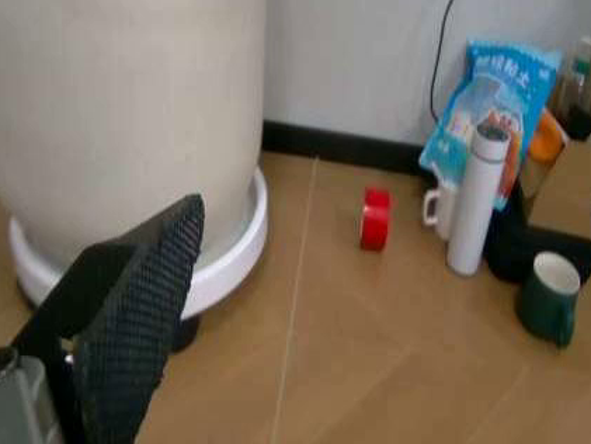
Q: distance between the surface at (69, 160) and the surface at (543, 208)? 73.3 centimeters.
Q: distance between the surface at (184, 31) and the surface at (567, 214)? 67.3 centimeters.
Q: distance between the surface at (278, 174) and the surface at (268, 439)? 51.6 centimeters.
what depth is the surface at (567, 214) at 75.6 centimeters.
